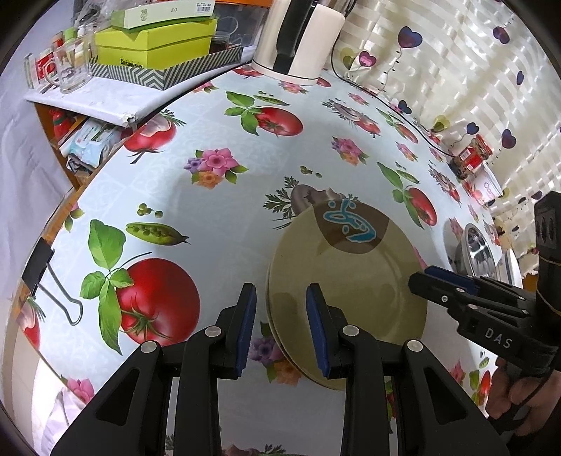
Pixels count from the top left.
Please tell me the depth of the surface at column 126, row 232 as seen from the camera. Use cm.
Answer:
14.4cm.
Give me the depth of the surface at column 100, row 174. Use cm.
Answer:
15.5cm.
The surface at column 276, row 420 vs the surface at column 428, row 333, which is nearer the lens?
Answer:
The surface at column 276, row 420.
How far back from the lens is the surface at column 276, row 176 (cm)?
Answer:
21.0cm.
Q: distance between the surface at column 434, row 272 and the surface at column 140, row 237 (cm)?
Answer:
25.7cm.
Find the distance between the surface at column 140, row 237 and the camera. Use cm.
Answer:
14.7cm.
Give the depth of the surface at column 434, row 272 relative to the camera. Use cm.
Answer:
16.0cm.
